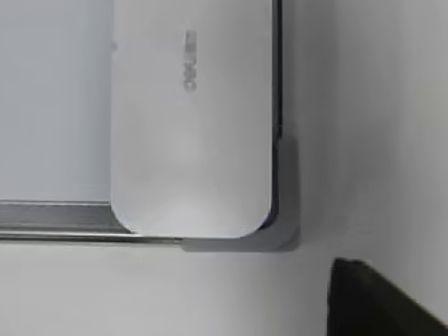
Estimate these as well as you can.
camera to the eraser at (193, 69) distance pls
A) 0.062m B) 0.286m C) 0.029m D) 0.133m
B) 0.286m

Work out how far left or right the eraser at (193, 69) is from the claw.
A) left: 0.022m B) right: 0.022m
B) right: 0.022m

